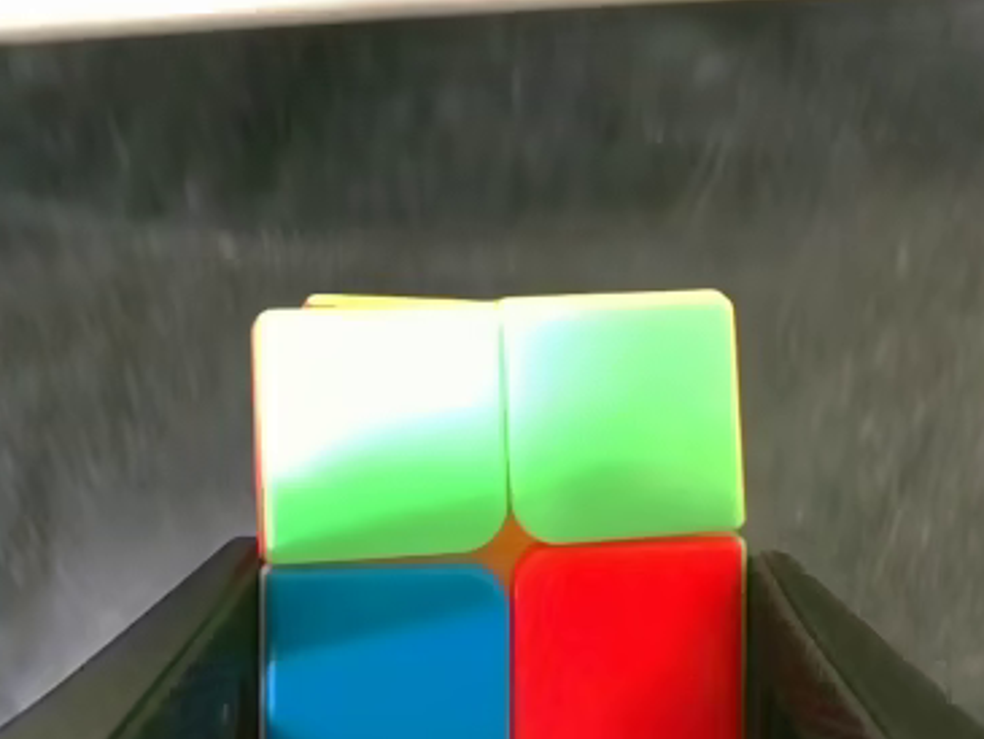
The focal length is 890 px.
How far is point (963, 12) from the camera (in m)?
0.28
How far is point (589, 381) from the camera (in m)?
0.09
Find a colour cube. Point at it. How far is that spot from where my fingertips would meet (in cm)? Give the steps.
Where the fingertips would meet: at (513, 563), depth ≈ 9.9 cm
Colour cube: at (500, 440), depth ≈ 8.6 cm
Forward = object depth - fingertip depth = 8.6 - 9.9 = -1.3 cm
Right of the fingertips ≈ -0.1 cm
Down from the fingertips ≈ -1.6 cm
Straight-line distance = √(forward² + right² + down²) = √((-1.3)² + (-0.1)² + (-1.6)²) = 2.1 cm
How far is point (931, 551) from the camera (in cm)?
24.1
